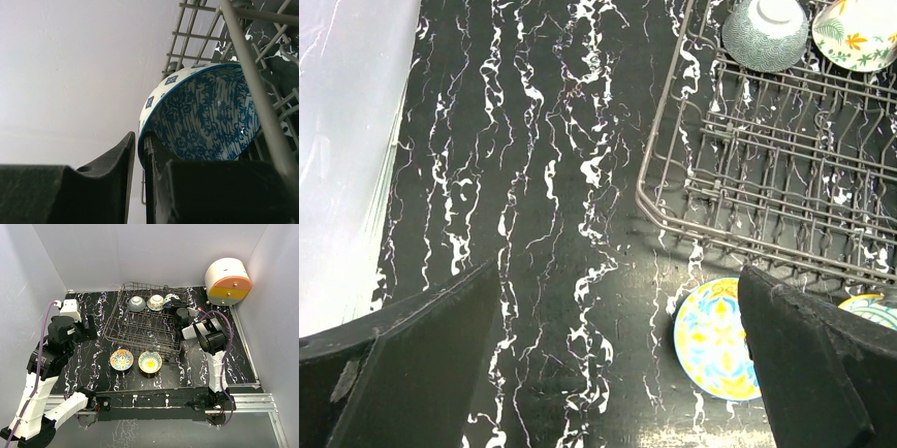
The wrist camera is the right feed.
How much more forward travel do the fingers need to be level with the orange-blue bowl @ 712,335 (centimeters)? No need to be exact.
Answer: 11
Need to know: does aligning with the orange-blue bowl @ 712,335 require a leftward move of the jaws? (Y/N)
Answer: N
